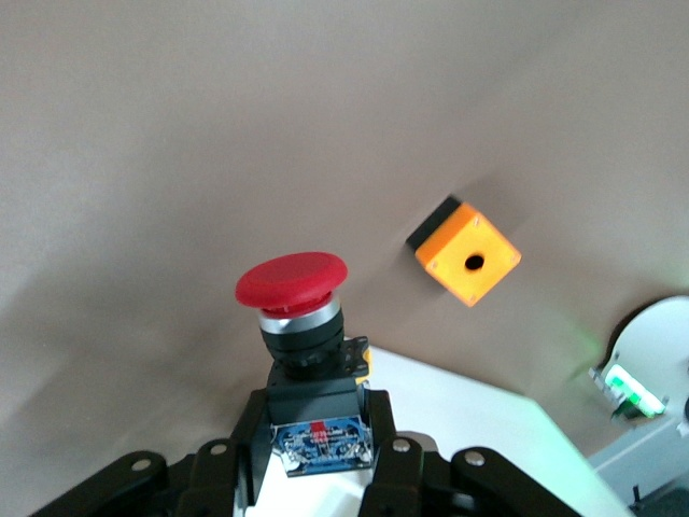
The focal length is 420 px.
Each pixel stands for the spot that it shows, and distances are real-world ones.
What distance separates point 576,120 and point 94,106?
461 mm

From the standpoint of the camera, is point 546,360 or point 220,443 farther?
point 546,360

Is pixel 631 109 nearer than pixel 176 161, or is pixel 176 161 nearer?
pixel 176 161

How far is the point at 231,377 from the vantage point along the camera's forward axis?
50.0 centimetres

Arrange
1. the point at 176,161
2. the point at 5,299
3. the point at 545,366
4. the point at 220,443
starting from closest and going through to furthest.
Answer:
the point at 220,443 < the point at 176,161 < the point at 5,299 < the point at 545,366

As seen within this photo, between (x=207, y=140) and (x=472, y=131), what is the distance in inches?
10.09

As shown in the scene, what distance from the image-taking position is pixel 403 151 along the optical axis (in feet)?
1.35

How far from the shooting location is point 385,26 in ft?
1.18

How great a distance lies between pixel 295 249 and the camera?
439 mm

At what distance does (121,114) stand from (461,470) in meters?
0.38

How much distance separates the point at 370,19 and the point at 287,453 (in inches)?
13.60

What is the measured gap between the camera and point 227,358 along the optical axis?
1.593 feet

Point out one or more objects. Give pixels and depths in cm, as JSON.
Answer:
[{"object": "red button", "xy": [292, 283], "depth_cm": 13.9}]

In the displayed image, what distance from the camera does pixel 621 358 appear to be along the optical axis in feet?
1.89

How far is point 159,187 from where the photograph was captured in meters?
0.38

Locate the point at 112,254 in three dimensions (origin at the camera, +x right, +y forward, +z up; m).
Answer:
(-0.229, 0.404, 0.005)

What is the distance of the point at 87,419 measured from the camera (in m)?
0.49

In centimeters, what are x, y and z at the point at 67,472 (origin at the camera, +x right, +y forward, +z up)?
(-35.2, 51.9, -26.7)
